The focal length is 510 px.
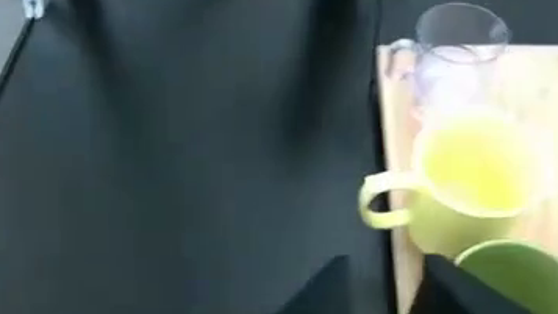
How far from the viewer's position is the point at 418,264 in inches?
15.21

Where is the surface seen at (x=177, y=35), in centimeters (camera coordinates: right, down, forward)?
(-11.2, -13.6, 60.3)

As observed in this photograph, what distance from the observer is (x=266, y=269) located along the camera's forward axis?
42.3 centimetres

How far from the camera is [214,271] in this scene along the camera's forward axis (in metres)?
0.43

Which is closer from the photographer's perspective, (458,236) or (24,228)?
(458,236)

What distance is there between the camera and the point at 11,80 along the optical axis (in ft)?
1.91

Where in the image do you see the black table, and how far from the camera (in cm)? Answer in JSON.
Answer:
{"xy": [147, 139], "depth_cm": 51.6}

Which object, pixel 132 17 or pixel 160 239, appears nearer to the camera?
pixel 160 239

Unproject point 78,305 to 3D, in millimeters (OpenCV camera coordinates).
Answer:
(-159, 120, 422)

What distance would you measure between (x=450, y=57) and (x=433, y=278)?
0.38 m

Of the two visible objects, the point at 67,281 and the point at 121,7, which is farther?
the point at 121,7

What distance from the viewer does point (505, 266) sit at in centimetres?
27.3

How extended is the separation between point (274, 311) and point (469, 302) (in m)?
0.34

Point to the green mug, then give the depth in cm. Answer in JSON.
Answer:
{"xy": [533, 294], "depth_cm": 26.5}

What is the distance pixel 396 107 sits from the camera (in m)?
0.46

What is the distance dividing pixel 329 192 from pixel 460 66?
0.514ft

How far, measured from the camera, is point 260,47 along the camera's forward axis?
57.9 centimetres

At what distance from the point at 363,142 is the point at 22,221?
12.35 inches

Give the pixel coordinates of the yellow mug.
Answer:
(479, 171)

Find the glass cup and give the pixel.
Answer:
(458,41)

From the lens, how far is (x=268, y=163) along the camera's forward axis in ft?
1.59
